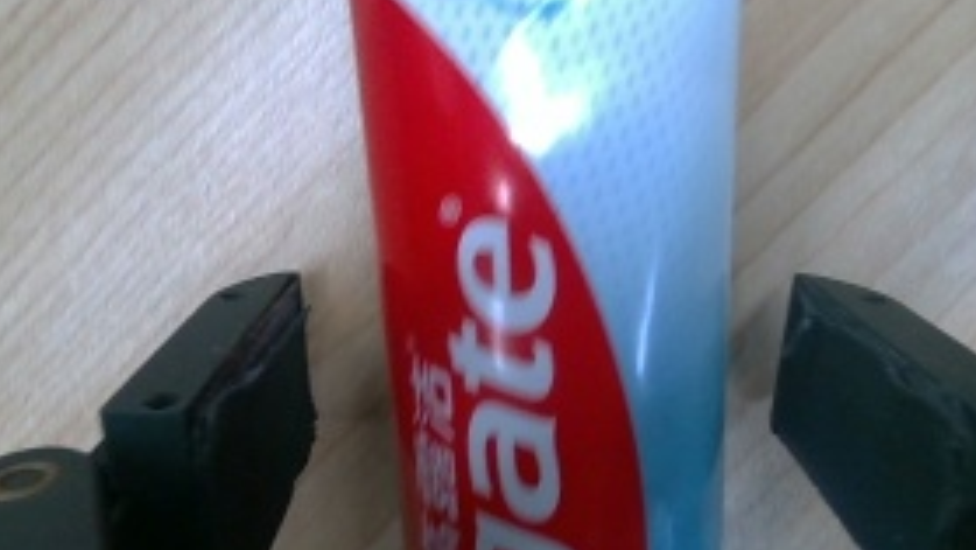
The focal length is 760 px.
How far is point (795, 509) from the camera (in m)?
0.115
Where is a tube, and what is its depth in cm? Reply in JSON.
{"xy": [543, 338], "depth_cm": 6.7}
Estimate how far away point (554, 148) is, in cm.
6.4
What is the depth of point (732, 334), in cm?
10.9
